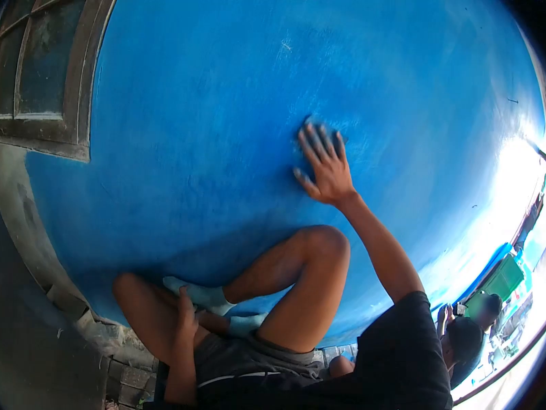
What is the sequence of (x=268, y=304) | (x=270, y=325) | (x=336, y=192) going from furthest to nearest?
(x=268, y=304) → (x=270, y=325) → (x=336, y=192)

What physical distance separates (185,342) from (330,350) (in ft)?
3.413

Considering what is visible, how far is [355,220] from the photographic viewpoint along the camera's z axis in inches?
15.71

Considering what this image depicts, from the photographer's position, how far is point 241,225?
493mm

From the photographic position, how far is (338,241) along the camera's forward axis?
43.5 cm

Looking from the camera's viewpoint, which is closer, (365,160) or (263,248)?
(365,160)

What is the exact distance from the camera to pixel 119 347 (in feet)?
2.126

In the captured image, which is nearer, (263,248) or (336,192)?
(336,192)

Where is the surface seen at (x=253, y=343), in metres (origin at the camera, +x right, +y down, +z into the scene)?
(-0.040, 0.348, 0.441)

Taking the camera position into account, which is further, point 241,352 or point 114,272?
point 114,272

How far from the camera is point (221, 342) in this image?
1.477 ft

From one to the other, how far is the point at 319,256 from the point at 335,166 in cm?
19.0

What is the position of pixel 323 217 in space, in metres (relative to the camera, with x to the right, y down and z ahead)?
(0.122, 0.030, 0.499)

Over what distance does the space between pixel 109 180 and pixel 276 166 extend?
0.387 metres

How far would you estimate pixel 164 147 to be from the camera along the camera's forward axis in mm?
365

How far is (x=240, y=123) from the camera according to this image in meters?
0.365

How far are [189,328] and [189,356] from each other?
0.071 meters

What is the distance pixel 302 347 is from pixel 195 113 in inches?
22.61

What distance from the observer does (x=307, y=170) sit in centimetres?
41.4

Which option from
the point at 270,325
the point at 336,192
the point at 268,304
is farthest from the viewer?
the point at 268,304

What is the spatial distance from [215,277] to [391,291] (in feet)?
1.519

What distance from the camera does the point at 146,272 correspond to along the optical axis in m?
0.512

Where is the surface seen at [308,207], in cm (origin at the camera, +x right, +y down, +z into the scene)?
(8.1, 0.5, 48.1)
